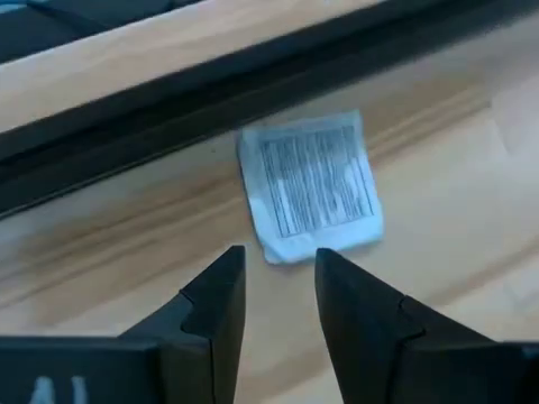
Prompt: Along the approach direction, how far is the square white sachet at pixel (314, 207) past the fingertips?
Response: about 2.9 cm

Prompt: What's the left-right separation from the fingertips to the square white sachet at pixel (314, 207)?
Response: right 1.2 cm

